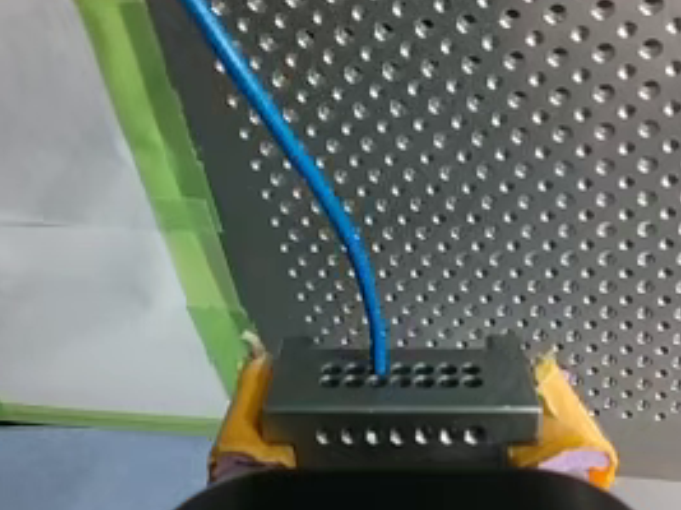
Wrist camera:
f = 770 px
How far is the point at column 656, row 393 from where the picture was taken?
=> About 18.5 in
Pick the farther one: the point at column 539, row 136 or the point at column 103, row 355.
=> The point at column 103, row 355
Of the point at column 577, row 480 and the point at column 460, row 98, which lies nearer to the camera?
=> The point at column 577, row 480
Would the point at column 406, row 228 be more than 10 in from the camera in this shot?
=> Yes
